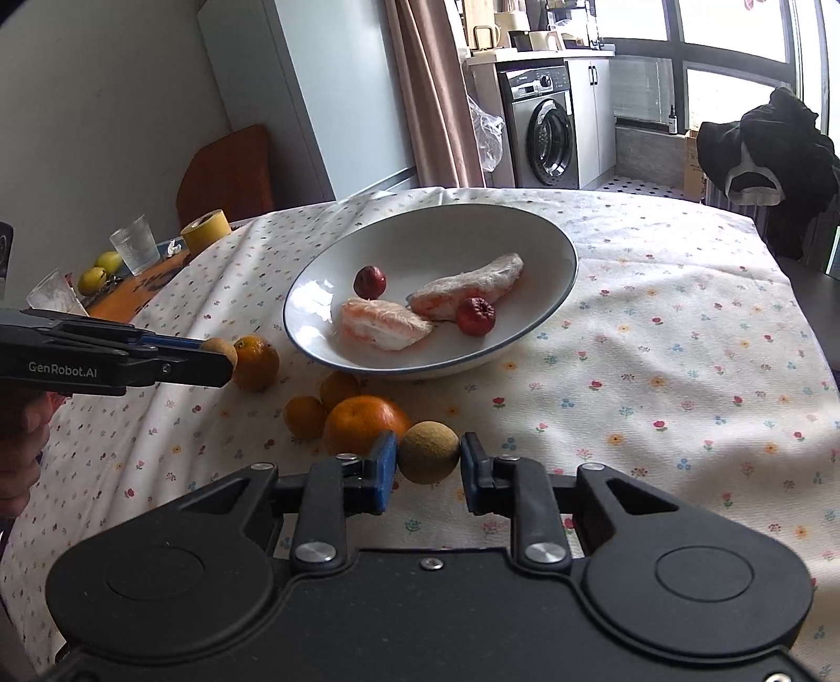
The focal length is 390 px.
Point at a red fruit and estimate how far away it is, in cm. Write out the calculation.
Location: (473, 316)
Edges: (456, 316), (495, 316)
Apparent size = 495 − 456 = 39 px
Real size ≈ 2.4 cm
Depth = focal length × real size / apparent size = 390 × 2.4 / 39 = 24.0 cm
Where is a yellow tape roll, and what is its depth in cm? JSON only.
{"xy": [202, 233], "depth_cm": 52.2}
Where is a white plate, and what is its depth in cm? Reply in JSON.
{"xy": [418, 247], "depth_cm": 33.8}
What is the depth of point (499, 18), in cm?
146.5
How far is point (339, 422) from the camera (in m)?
0.17
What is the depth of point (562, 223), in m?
0.36
